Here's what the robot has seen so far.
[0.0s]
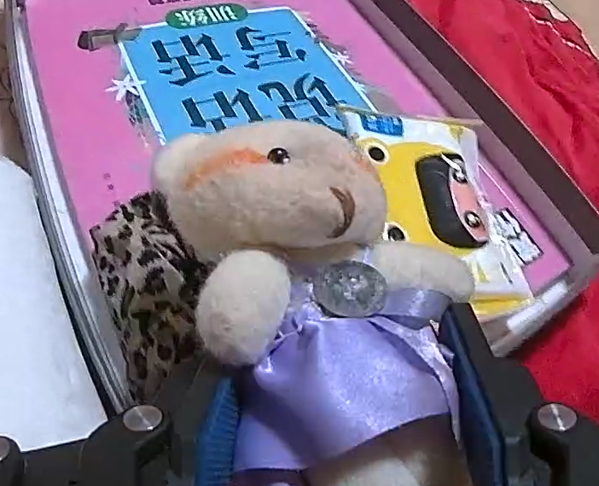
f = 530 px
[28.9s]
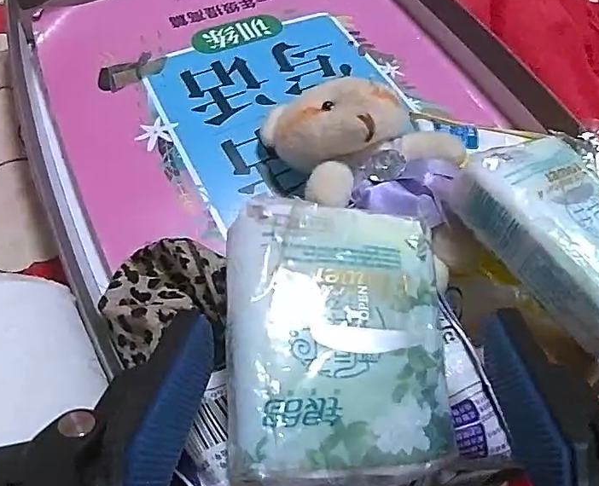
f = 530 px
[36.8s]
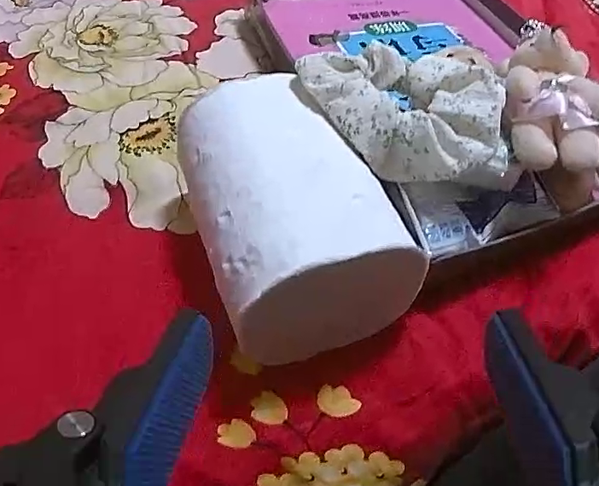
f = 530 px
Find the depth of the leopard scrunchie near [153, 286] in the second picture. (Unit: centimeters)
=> 18.3
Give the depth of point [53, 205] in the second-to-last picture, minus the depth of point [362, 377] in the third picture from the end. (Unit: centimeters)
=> 8.4
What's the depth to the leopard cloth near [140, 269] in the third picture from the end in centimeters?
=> 16.4
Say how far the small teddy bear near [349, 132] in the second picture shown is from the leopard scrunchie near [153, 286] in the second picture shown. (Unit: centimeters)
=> 9.1
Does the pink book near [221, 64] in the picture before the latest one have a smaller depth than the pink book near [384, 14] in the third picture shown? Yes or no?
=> yes
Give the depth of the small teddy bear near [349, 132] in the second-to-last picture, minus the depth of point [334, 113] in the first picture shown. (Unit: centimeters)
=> -7.1
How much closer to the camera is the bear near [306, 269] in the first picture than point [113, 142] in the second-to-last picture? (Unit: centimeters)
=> 11.2
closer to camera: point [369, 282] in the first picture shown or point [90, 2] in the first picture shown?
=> point [369, 282] in the first picture shown
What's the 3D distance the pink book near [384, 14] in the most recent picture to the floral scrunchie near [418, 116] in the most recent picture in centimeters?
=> 24.1
